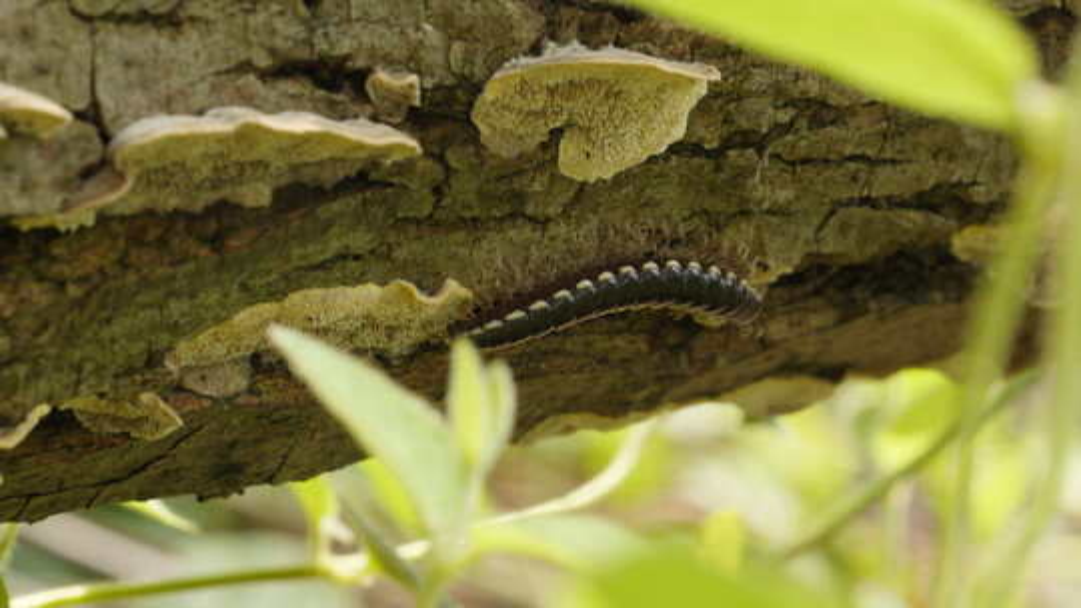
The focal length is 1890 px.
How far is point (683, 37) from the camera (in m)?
0.296
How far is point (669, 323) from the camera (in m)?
0.339
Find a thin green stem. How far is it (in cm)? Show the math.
Pixel: (893, 477)
Edge pixels: (779, 561), (1035, 375)
Size in pixels = √((1035 − 779)² + (561 − 375)²) = 316 px
Physical size ≈ 5.7 cm
Depth = focal length × physical size ÷ size in pixels = 1890 × 5.7 ÷ 316 = 34.1 cm
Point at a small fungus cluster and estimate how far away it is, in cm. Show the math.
Pixel: (327, 321)
Edge pixels: (167, 361), (471, 297)
Size in pixels = √((471 − 167)² + (361 − 297)²) = 311 px
Physical size ≈ 4.8 cm
Depth = focal length × physical size ÷ size in pixels = 1890 × 4.8 ÷ 311 = 29.2 cm
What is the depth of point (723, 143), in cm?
31.3
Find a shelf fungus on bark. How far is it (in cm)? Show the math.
Pixel: (227, 161)
Edge pixels: (19, 225), (415, 141)
Size in pixels = √((415 − 19)² + (225 − 141)²) = 405 px
Physical size ≈ 5.6 cm
Depth = focal length × physical size ÷ size in pixels = 1890 × 5.6 ÷ 405 = 26.1 cm
